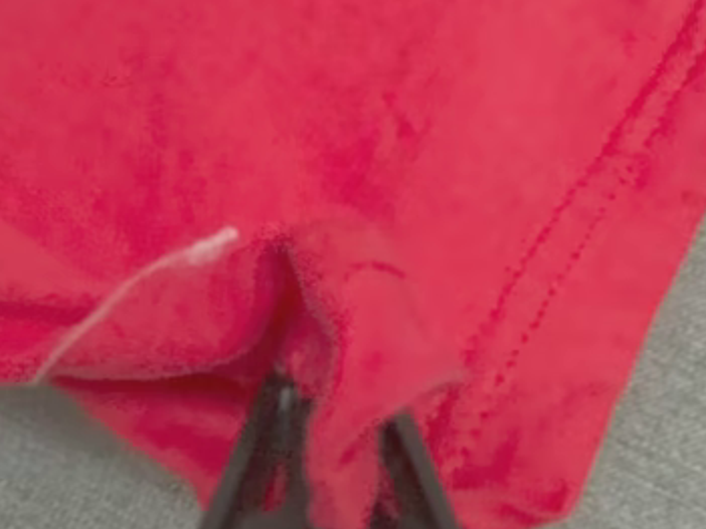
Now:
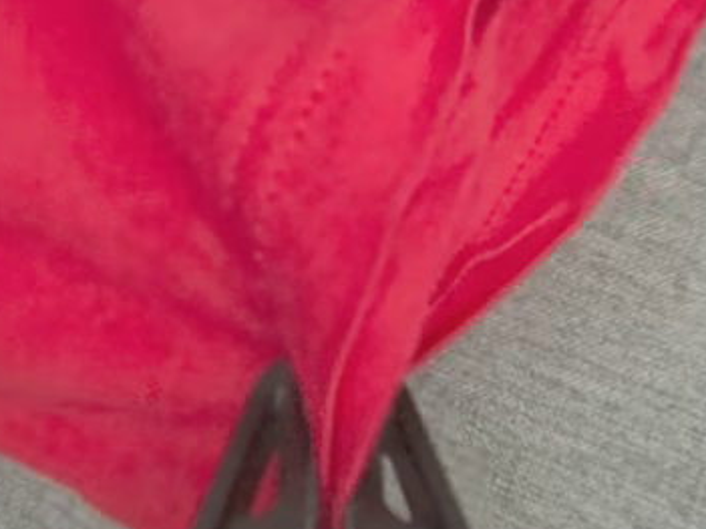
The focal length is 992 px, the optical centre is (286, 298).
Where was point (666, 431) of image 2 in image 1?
out of view
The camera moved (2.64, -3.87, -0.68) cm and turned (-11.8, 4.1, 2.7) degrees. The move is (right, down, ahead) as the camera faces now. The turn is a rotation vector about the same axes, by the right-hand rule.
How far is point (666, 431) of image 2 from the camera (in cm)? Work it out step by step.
In image 1: out of view, so can't triangulate
Depth ≈ 15.4 cm
